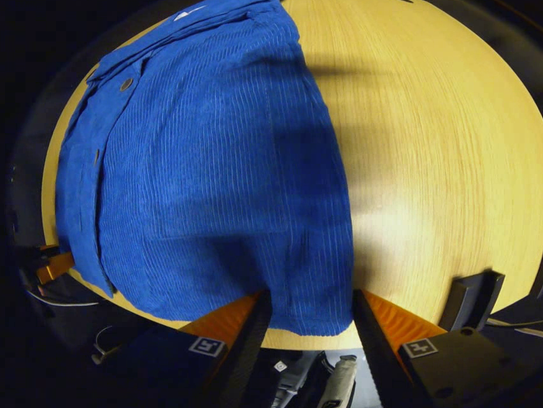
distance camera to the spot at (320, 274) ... 12.1 centimetres
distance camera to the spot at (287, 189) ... 12.7 centimetres
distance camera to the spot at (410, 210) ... 11.8 centimetres
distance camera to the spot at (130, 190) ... 15.2 centimetres
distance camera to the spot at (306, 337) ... 13.5 centimetres
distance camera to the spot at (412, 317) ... 7.7 centimetres
